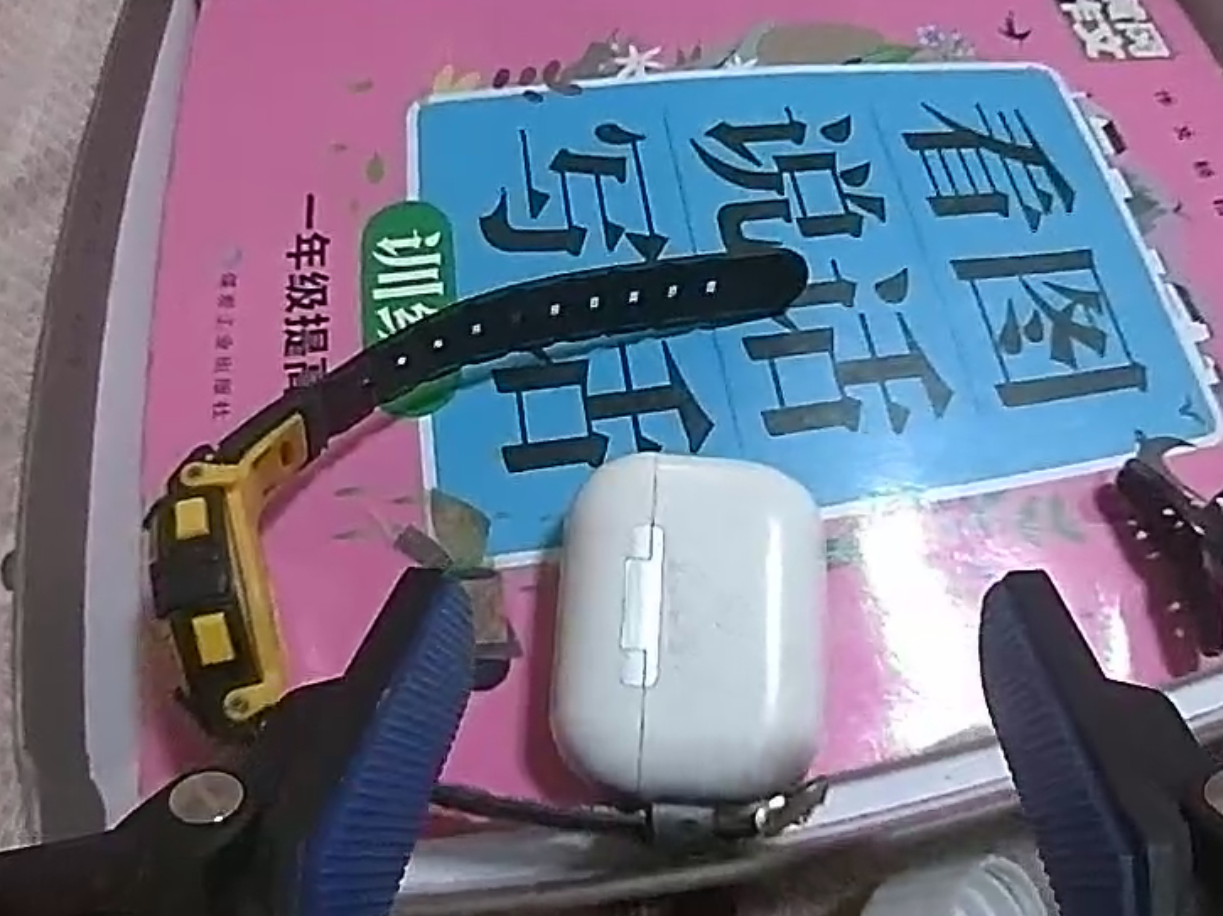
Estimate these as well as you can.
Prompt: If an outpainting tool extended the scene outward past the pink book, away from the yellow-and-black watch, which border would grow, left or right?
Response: right

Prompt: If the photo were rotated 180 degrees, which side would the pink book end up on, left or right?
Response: left

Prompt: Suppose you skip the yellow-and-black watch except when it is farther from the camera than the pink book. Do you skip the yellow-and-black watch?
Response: yes

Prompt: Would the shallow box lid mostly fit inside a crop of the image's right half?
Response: no

